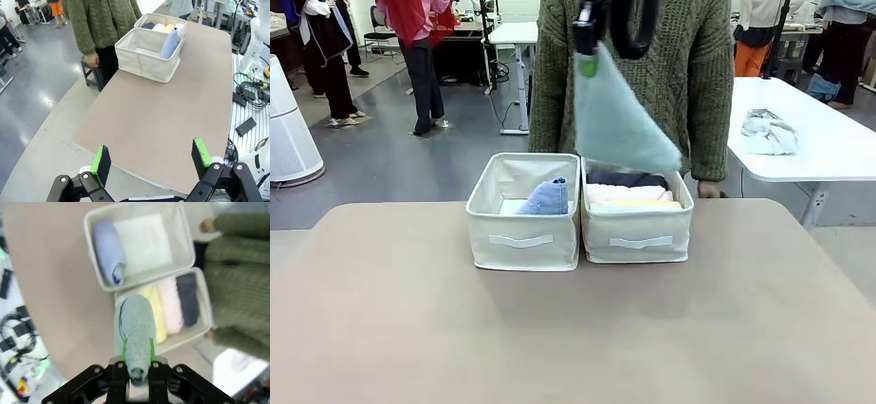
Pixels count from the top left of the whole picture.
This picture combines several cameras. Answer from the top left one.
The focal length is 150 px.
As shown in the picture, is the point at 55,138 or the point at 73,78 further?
the point at 73,78

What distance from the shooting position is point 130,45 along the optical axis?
0.805 m

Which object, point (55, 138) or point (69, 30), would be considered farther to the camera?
point (69, 30)

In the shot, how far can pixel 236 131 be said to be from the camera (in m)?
0.679

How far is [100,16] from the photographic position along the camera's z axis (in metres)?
0.750

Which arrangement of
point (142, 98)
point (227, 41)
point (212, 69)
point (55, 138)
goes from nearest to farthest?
point (142, 98) < point (212, 69) < point (227, 41) < point (55, 138)

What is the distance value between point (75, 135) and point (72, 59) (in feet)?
7.001

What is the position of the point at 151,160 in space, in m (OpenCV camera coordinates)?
(0.062, 0.204, 0.512)

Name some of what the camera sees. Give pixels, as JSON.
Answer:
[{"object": "white roll", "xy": [179, 28]}]

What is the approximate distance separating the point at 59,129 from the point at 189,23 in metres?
1.686

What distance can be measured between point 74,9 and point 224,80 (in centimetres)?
86.0

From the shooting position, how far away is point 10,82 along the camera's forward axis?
2204mm

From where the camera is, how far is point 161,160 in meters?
0.508

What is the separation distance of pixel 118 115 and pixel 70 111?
1288 millimetres

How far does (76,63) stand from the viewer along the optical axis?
2274 mm

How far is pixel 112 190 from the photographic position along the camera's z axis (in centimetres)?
117.7

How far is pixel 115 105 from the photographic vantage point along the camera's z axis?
0.658 m

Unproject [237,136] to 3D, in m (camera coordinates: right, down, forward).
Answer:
(0.541, 0.178, 0.662)
